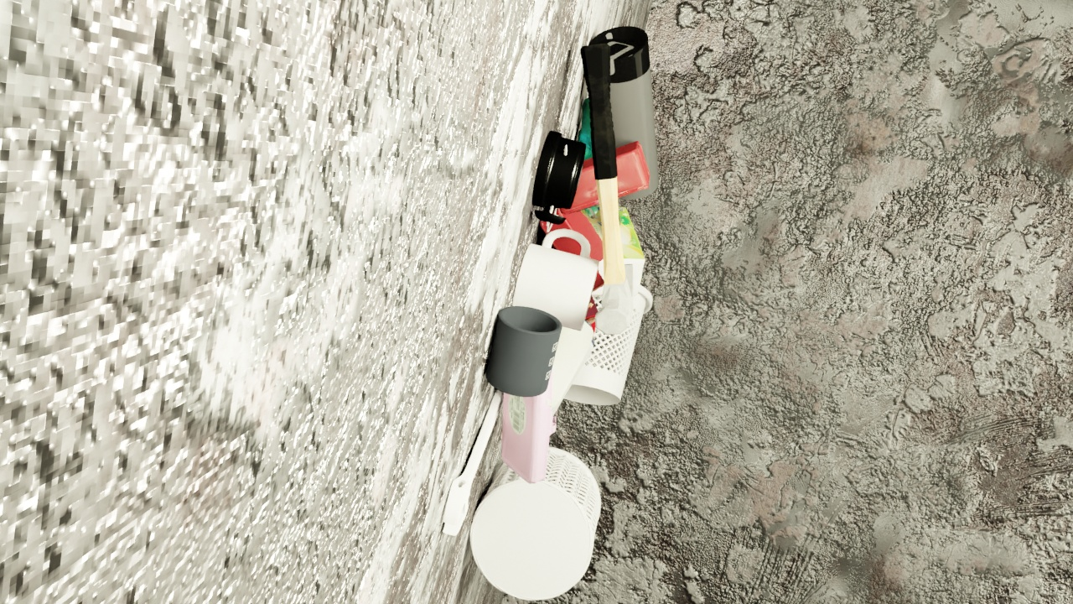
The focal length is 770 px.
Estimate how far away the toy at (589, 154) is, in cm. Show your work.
Edges: (583, 101), (591, 206)
Physical size across the line of sight ≈ 16.8 cm
Apparent size = √((591 - 583)² + (206 - 101)²) = 105 px
Depth = focal length × physical size / apparent size = 770 × 16.8 / 105 = 123.2 cm
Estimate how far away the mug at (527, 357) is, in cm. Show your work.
Edges: (532, 308), (511, 394)
Physical size across the line of sight ≈ 10.0 cm
Apparent size = √((532 - 511)² + (394 - 308)²) = 89 px
Depth = focal length × physical size / apparent size = 770 × 10.0 / 89 = 86.5 cm
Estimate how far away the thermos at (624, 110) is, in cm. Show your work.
Edges: (614, 28), (653, 192)
Physical size across the line of sight ≈ 24.7 cm
Apparent size = √((653 - 614)² + (192 - 28)²) = 169 px
Depth = focal length × physical size / apparent size = 770 × 24.7 / 169 = 112.5 cm
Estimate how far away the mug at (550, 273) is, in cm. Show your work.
Edges: (571, 230), (548, 313)
Physical size across the line of sight ≈ 10.9 cm
Apparent size = √((571 - 548)² + (313 - 230)²) = 86 px
Depth = focal length × physical size / apparent size = 770 × 10.9 / 86 = 97.6 cm
